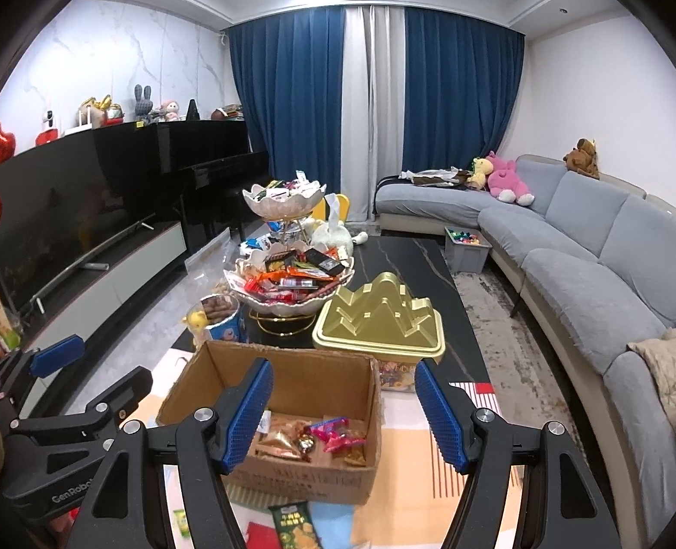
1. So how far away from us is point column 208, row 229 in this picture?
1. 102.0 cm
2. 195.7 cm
2.
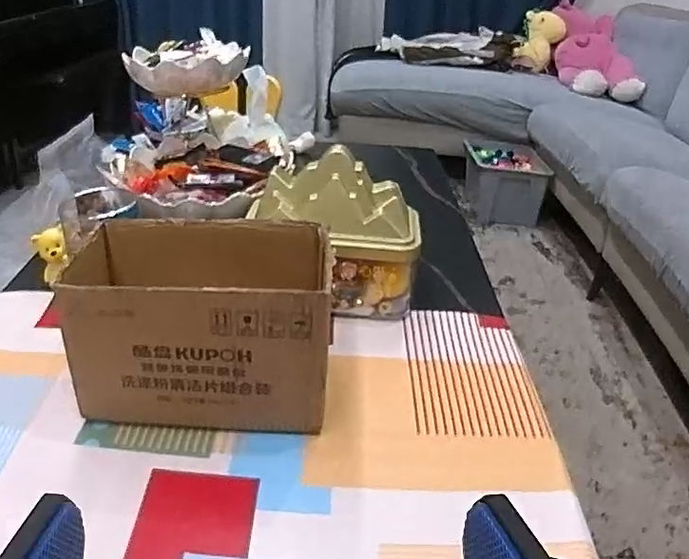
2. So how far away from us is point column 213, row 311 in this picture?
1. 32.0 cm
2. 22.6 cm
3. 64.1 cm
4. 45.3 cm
4.
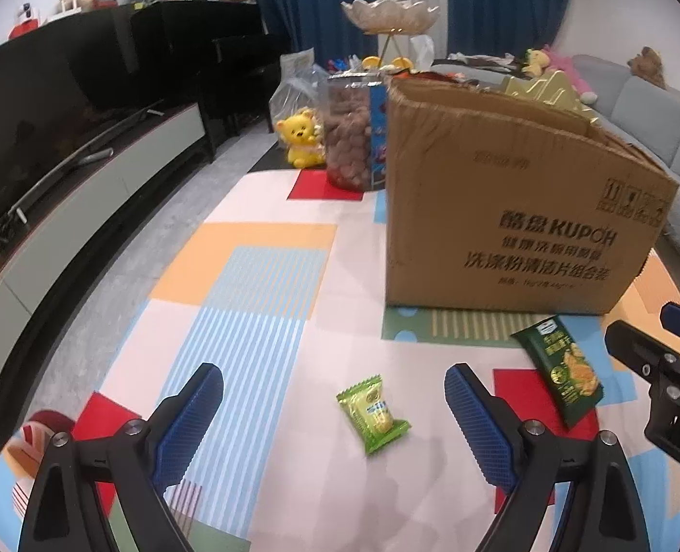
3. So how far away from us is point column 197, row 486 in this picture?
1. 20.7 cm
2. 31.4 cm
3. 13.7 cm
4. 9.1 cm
3.
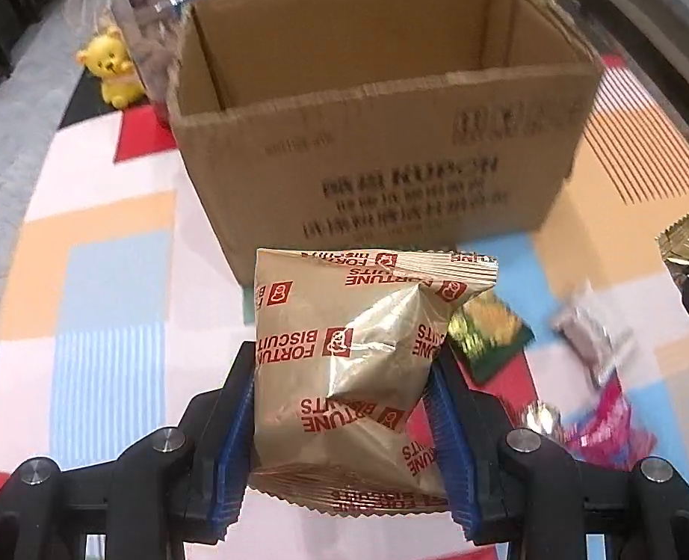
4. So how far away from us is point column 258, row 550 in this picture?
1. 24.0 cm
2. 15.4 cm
1.
